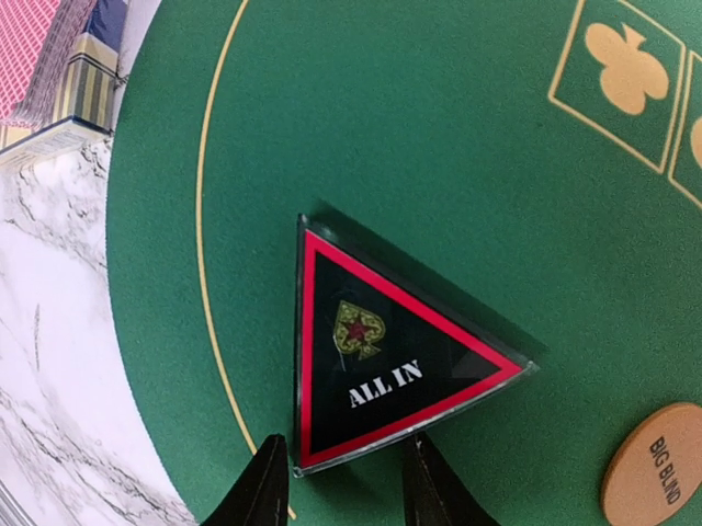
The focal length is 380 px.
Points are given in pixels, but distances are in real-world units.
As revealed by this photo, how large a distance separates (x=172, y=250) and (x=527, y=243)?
98 millimetres

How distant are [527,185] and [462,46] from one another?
0.141 ft

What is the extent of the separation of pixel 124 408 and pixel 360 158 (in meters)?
0.11

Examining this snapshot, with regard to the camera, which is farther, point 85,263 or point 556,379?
point 85,263

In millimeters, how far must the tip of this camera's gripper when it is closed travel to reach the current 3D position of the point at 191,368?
51

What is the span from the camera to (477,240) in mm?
91

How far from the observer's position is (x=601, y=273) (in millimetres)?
86

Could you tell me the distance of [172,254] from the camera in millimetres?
104

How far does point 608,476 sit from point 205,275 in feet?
0.45

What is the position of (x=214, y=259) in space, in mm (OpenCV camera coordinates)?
(-36, 0, 102)

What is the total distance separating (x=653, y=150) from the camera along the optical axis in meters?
0.08

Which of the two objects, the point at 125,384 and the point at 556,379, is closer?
the point at 556,379

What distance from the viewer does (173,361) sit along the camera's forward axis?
0.342 ft

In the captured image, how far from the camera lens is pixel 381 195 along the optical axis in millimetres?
95

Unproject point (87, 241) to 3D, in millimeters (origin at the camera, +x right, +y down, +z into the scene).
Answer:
(-89, -7, 111)

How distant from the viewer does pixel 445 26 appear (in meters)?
0.09

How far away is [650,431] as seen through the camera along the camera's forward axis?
81 mm

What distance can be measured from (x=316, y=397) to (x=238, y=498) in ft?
0.12

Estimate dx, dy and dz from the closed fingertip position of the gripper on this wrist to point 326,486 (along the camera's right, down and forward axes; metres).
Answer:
(-0.006, 0.014, 0.004)

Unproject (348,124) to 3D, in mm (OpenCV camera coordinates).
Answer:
(2, -36, 96)

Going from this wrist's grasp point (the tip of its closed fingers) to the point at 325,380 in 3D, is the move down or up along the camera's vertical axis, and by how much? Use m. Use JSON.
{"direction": "up", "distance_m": 0.021}

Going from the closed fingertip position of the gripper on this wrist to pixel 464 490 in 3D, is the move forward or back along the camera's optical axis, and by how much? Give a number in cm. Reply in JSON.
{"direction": "back", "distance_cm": 2.9}

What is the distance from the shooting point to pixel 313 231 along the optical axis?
0.09 m

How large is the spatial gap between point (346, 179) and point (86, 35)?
102 mm

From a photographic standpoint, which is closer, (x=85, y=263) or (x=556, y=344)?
(x=556, y=344)
